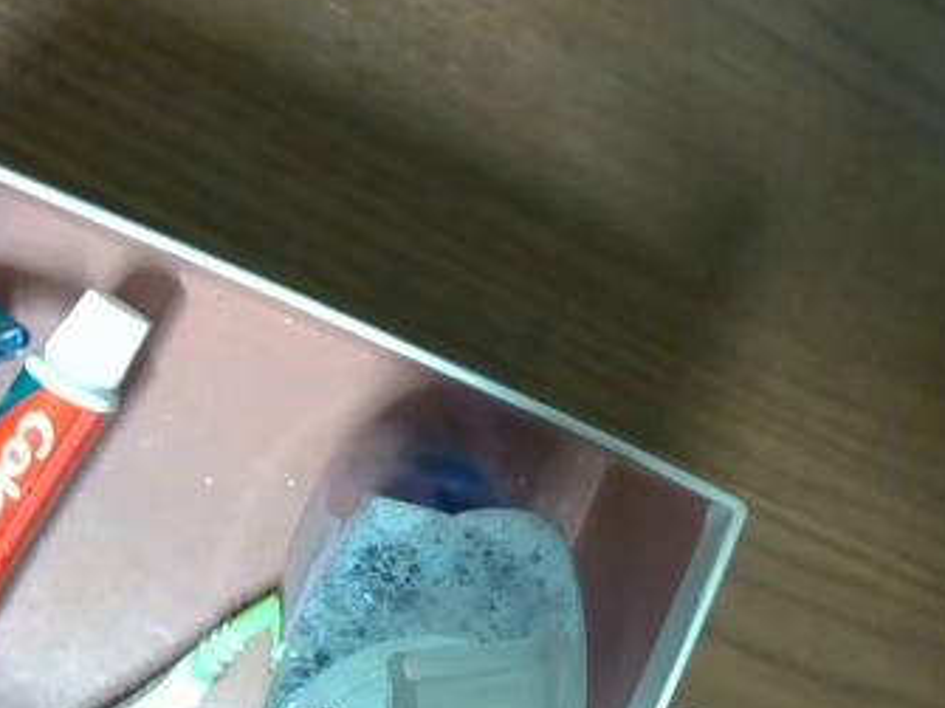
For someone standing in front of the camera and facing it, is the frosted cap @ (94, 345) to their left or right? right
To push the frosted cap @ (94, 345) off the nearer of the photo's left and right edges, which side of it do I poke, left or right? right
